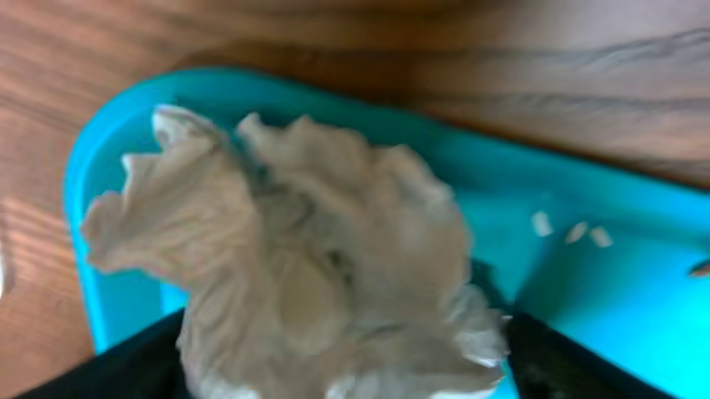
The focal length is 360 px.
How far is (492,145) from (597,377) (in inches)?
1.80

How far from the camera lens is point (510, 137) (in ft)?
0.256

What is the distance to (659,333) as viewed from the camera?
3.48 inches

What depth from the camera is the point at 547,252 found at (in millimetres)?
85

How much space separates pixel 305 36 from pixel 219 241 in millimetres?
47

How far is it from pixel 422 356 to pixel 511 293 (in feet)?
0.114

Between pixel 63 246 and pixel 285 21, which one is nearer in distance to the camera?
pixel 285 21

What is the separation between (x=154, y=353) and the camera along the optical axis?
0.241ft

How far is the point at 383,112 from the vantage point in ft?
0.236

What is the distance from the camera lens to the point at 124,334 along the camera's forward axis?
0.118 meters

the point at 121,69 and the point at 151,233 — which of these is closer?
the point at 151,233

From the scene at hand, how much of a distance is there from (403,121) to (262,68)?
36mm

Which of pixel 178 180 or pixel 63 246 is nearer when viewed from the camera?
pixel 178 180

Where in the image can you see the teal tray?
(621, 299)

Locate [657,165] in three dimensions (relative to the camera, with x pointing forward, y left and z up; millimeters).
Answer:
(75, -63, 7)

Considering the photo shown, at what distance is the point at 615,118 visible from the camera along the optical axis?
0.072 metres

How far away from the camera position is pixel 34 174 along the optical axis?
11.2 cm

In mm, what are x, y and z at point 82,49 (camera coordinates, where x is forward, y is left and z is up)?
(89, 69, 38)
